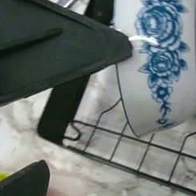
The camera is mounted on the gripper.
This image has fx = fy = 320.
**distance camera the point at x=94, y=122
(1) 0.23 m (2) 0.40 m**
2

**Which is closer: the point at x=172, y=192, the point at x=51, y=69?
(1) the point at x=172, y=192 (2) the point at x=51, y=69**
2

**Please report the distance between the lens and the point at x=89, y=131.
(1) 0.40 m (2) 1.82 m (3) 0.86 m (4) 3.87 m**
1

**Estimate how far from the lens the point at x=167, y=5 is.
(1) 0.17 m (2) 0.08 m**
1

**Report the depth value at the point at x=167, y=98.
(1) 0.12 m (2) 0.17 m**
2

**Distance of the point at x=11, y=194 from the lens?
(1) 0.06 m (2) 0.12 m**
2

